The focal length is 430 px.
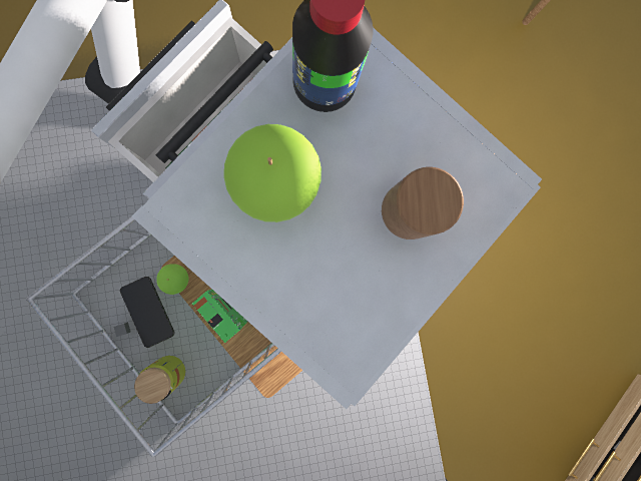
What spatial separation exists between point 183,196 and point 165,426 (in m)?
0.761

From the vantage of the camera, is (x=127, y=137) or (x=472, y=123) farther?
(x=127, y=137)

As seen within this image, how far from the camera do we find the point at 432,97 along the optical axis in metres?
0.346

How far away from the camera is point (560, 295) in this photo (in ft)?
5.544

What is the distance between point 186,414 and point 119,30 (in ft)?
2.400

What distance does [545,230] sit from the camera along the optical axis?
67.04 inches

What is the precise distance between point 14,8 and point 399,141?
76.99 inches

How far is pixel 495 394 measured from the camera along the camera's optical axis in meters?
1.650

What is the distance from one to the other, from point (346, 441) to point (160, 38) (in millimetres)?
1567

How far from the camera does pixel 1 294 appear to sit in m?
0.915

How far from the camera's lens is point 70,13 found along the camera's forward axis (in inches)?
21.41

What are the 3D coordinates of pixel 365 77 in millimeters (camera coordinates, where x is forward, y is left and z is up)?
(345, -36, 130)

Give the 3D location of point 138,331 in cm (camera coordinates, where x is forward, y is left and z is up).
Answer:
(91.8, 38.7, -19.3)

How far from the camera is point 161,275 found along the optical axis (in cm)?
88.2

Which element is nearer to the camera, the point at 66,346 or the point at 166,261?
the point at 66,346

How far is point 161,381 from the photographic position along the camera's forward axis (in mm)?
808

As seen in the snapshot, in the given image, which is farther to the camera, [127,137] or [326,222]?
[127,137]
